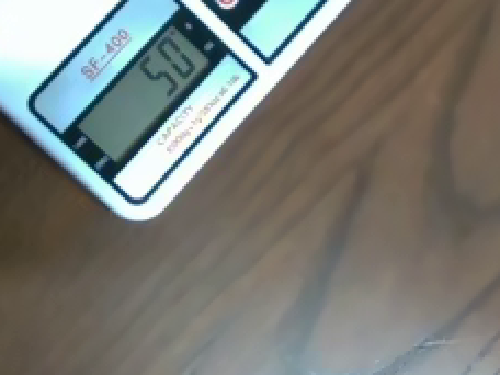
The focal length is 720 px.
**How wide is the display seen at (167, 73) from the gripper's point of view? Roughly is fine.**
I'd say 0.02 metres.

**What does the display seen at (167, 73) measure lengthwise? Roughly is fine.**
Best guess, 0.05 metres.

